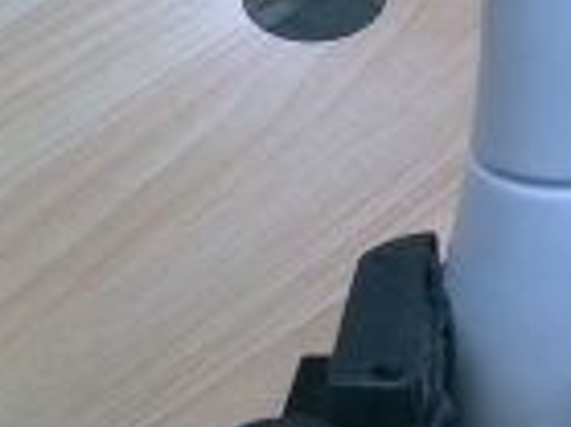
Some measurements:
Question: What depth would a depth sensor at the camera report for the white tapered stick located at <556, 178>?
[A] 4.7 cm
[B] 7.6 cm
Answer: [B]

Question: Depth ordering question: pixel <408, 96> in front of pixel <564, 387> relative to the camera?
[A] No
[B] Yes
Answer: [A]

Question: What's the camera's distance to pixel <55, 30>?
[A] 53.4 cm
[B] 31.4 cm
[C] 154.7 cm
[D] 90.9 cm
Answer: [B]

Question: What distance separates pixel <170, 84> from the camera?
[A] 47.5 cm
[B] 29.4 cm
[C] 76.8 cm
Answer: [B]

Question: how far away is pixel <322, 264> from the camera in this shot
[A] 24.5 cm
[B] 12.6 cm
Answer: [A]

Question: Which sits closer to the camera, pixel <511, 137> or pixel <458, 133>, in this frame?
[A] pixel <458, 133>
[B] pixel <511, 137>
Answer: [B]

